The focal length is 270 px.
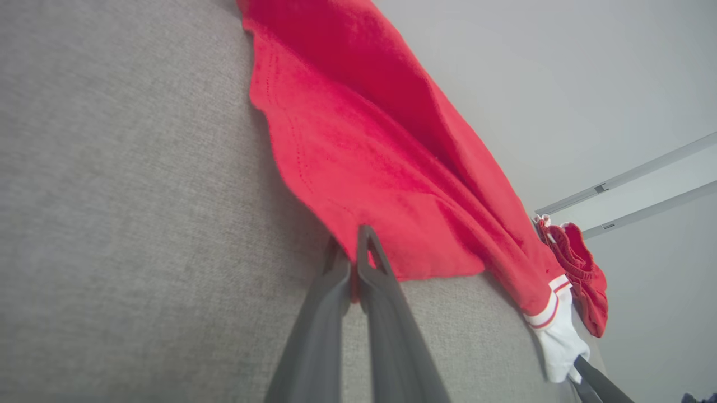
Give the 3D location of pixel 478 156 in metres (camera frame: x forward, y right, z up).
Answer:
(0.245, 0.107, 0.050)

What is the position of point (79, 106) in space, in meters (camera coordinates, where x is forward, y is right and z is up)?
(0.094, -0.100, 0.038)

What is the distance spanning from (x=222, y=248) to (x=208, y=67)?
0.098 m

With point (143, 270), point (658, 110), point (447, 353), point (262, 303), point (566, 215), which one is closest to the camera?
point (143, 270)

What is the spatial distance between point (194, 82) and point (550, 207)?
123.8 cm

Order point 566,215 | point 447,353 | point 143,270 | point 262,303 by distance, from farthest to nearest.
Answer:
point 566,215 > point 447,353 > point 262,303 > point 143,270

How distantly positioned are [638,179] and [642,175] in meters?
0.019

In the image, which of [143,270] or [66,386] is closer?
[66,386]

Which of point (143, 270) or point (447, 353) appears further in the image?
point (447, 353)

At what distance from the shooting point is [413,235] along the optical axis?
0.162m

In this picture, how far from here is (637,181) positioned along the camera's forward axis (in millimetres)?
905

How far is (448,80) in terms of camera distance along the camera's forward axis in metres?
0.651

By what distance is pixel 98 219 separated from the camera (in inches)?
3.35

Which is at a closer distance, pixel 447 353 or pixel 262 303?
pixel 262 303

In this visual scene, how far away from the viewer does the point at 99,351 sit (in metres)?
0.074

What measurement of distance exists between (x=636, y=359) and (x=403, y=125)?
3.493ft

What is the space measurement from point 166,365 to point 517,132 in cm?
90.0

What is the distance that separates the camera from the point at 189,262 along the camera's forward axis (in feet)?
0.319

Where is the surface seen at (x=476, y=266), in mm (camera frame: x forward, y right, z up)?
(224, 96, -43)

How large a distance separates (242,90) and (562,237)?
50.8 centimetres

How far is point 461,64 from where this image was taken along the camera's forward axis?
62.0 cm

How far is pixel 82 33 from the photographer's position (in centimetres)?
10.4

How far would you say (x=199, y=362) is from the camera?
3.49 inches
